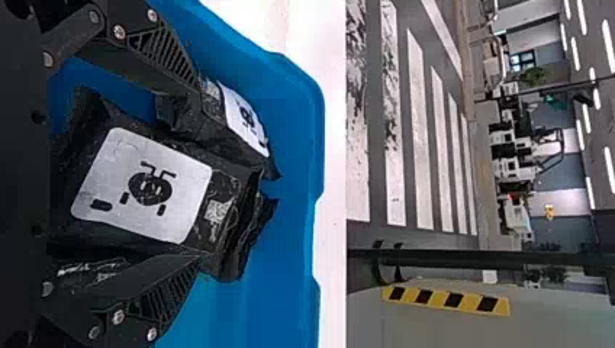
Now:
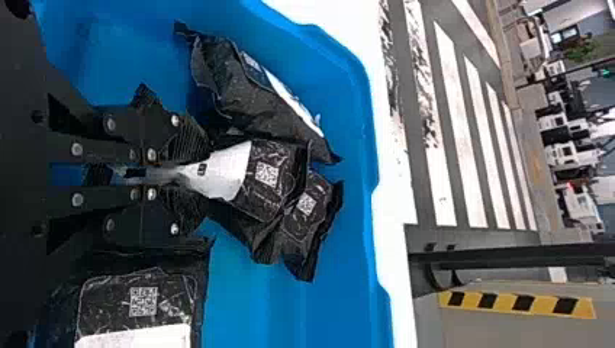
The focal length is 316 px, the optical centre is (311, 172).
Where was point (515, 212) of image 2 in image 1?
[460, 217]
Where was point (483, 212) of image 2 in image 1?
[431, 215]
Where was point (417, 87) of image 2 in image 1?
[383, 91]
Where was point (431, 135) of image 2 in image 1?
[392, 138]
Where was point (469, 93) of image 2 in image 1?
[431, 101]
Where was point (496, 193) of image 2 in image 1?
[445, 198]
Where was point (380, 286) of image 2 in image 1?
[314, 284]
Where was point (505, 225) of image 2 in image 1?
[449, 228]
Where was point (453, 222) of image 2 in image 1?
[402, 222]
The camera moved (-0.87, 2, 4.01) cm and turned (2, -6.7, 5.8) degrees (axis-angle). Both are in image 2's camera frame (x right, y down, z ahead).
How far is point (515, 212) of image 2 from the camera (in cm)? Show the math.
Match in image 1: (460, 217)
Lens distortion: small
With the camera's turn undone = (460, 217) rotated by (-2, 6.7, -5.8) degrees = (514, 213)
Disparity in x = 514 − 515 = -1 px, too small to triangulate
Estimated depth ≈ 422.1 cm
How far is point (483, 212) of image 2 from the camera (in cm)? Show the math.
Match in image 1: (431, 215)
Lens distortion: small
With the camera's turn undone = (431, 215) rotated by (-2, 6.7, -5.8) degrees = (481, 214)
Disparity in x = 481 − 483 = -2 px, too small to triangulate
Estimated depth ≈ 322.3 cm
